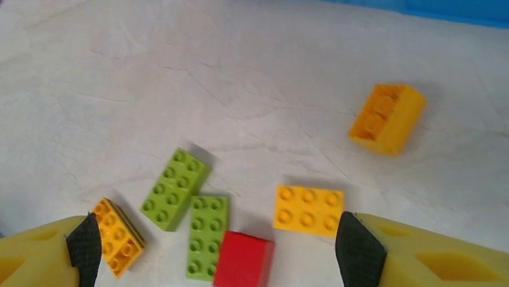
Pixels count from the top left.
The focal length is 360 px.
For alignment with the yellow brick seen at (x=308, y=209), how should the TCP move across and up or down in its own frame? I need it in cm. Right 6.6 cm / down 11.2 cm.
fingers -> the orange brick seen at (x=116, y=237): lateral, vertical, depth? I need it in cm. Left 8.3 cm / down 16.9 cm / forward 15.4 cm.
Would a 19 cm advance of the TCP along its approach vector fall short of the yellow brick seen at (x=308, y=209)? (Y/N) N.
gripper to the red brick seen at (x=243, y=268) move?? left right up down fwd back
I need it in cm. Right 2.0 cm / down 14.2 cm / forward 10.2 cm.
